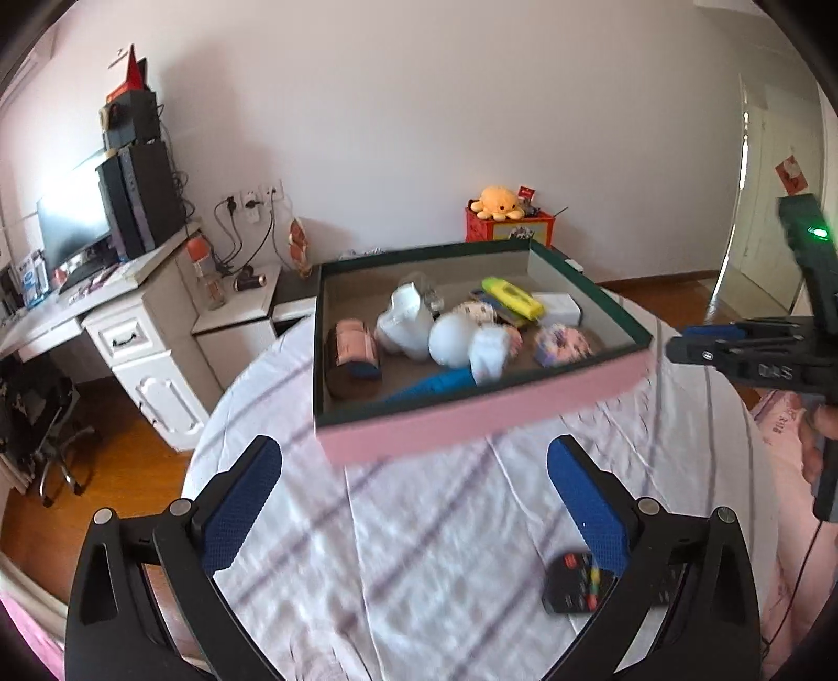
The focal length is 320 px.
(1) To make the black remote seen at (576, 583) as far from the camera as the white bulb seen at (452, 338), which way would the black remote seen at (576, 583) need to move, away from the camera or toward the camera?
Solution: Away from the camera.
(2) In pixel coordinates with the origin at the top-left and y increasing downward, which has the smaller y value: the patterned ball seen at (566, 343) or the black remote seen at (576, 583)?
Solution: The patterned ball.
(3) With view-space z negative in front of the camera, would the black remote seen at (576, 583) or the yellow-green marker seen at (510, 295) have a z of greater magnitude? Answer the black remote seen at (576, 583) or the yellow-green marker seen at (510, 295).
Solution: The yellow-green marker.
